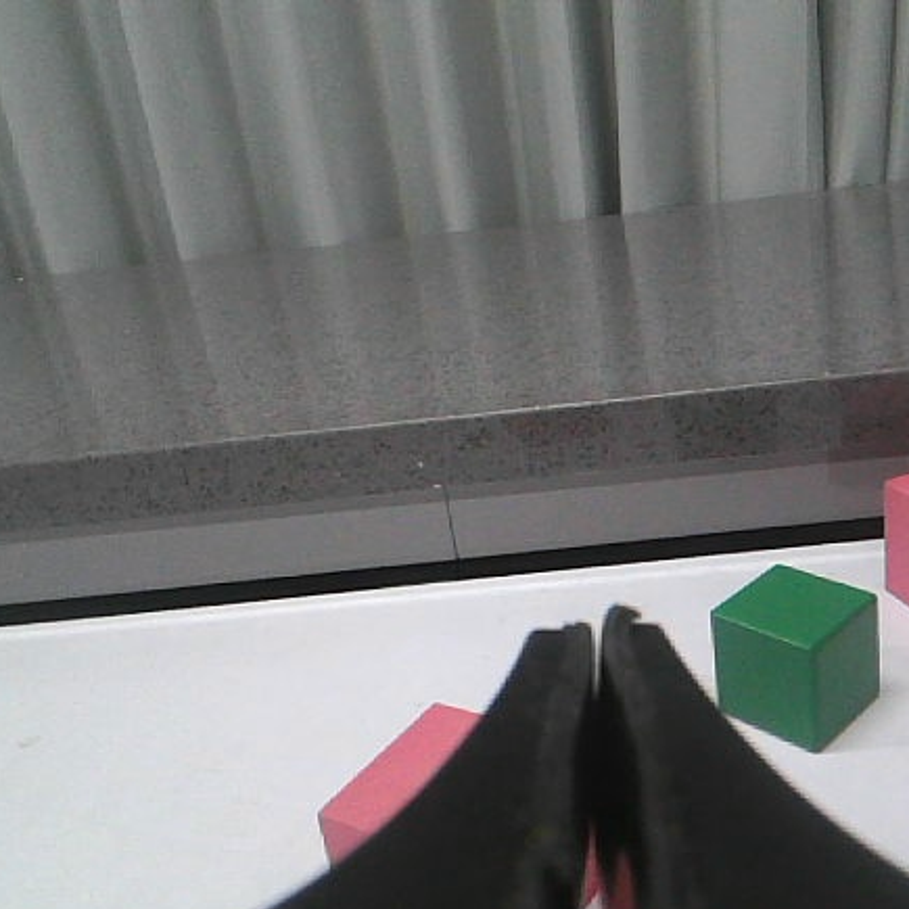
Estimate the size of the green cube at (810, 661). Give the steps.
Physical size ≈ 7.3 cm
Edges: (713, 631), (878, 683)
Apparent size = sqrt((878 - 713)^2 + (683 - 631)^2) = 173 px
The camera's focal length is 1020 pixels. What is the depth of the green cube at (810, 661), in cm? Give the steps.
Distance from the camera = focal length * physical size / apparent size = 1020 * 7.3 / 173 = 43.0 cm
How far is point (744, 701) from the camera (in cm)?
42.8
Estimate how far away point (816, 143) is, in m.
1.093
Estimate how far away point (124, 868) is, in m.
0.397
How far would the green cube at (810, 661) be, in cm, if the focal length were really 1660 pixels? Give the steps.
Distance from the camera = focal length * physical size / apparent size = 1660 * 7.3 / 173 = 70.0 cm
